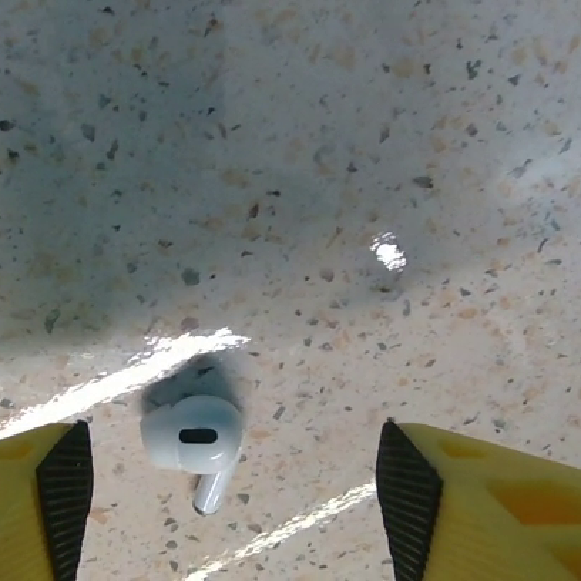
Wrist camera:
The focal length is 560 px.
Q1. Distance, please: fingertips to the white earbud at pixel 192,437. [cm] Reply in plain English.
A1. It measures 2.2cm.

